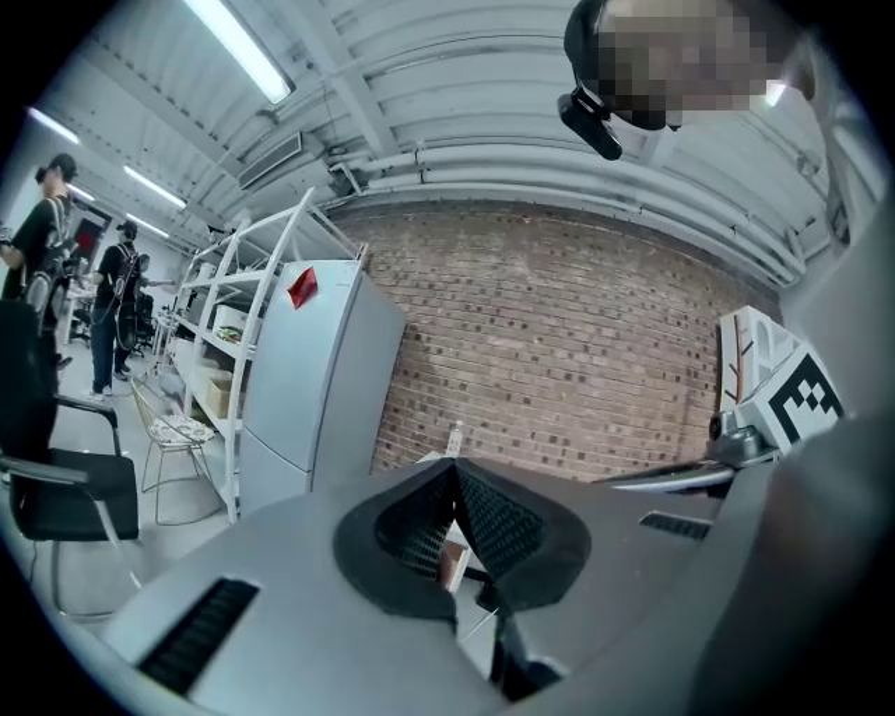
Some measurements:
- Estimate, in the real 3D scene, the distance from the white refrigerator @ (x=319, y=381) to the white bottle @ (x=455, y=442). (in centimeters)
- 69.1 cm
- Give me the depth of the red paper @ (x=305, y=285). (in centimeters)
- 74.9 cm
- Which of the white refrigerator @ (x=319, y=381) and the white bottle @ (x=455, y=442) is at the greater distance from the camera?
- The white bottle
